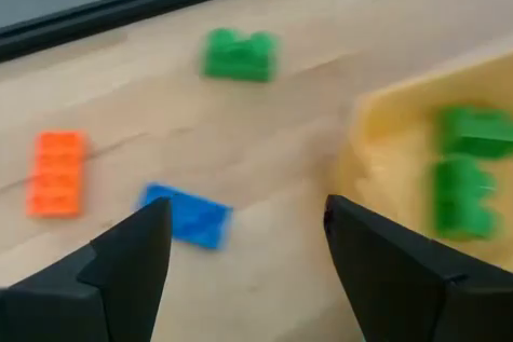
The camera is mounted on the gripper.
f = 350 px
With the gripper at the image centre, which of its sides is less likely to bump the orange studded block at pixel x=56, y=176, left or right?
right

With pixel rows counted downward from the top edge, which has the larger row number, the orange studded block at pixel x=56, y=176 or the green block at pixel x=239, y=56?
the orange studded block

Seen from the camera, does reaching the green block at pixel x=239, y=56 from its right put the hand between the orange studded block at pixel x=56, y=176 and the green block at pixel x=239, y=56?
no

